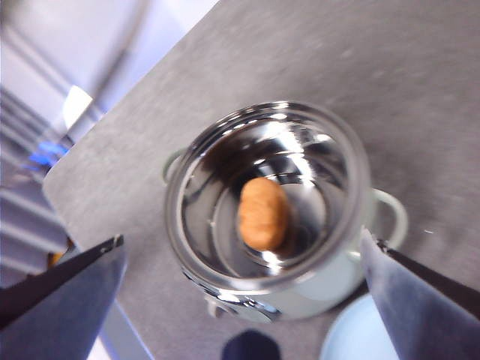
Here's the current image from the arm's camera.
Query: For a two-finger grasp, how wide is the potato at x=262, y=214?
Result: 63 millimetres, roughly.
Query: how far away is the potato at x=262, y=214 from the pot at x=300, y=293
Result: I'd say 97 millimetres.
